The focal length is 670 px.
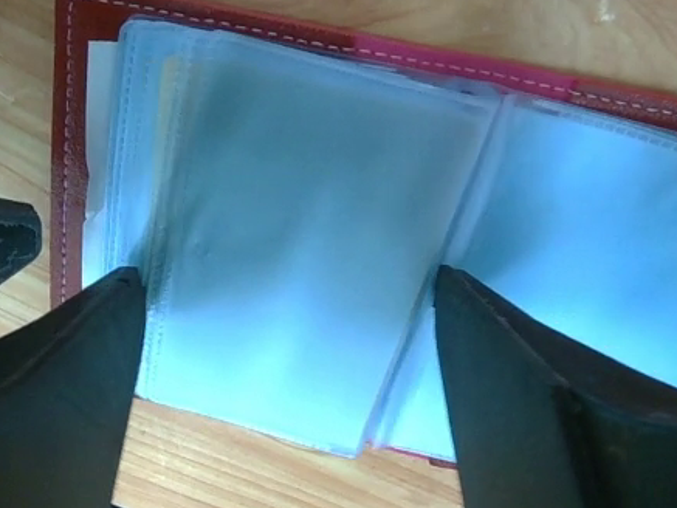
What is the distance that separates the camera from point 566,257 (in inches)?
5.54

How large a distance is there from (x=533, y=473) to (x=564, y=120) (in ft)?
0.23

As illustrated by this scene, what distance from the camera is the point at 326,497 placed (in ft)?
0.65

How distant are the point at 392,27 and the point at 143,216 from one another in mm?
65

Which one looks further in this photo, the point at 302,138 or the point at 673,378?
the point at 673,378

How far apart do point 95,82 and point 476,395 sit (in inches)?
3.73

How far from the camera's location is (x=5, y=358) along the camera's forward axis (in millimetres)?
92

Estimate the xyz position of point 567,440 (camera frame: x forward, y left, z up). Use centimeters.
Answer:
(7.9, -2.6, -2.1)

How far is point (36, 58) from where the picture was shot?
13.1cm

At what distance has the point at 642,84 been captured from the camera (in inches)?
5.28

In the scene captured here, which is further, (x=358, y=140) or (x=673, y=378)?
(x=673, y=378)

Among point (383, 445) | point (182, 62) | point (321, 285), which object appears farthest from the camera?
point (383, 445)

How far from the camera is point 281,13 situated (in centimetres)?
12.7

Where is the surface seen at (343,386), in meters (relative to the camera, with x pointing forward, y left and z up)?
(0.159, -0.001, -0.031)

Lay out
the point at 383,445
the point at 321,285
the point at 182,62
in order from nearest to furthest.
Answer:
the point at 182,62, the point at 321,285, the point at 383,445

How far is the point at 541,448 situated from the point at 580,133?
0.07 meters

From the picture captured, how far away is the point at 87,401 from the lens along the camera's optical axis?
106mm

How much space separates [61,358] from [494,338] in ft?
0.21

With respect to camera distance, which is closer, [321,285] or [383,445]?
[321,285]

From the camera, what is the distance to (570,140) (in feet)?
0.43

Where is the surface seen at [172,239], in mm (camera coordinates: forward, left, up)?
(141, 36, 3)

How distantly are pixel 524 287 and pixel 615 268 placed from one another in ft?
0.06

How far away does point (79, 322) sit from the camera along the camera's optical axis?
10.7 centimetres
